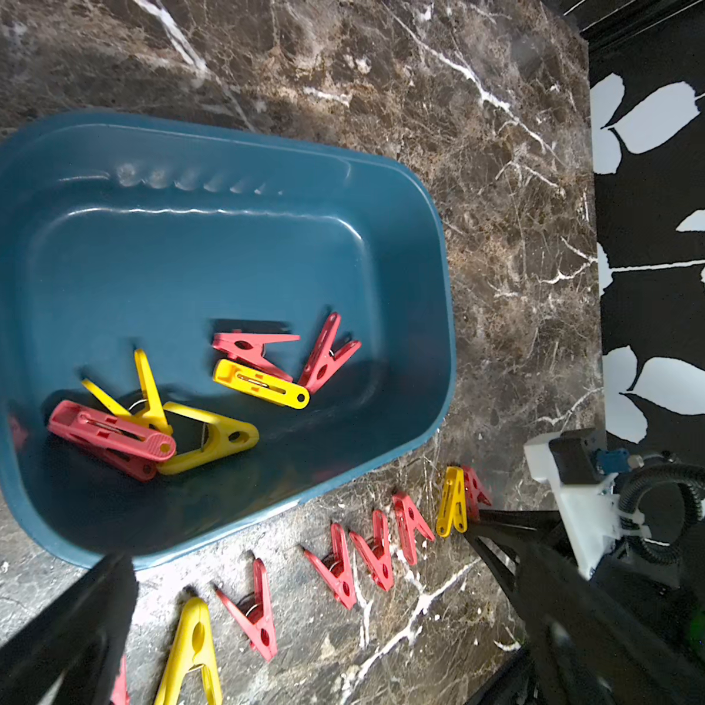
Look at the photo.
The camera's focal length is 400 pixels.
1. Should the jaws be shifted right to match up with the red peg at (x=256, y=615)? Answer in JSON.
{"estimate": false}
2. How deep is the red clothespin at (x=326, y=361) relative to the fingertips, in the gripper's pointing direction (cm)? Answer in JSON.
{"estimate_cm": 17.3}
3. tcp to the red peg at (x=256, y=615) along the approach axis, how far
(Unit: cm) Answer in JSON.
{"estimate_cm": 8.4}
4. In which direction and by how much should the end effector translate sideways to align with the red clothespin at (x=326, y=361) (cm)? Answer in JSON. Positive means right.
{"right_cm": 0.3}
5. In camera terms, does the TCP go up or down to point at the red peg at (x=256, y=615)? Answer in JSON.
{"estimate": "down"}
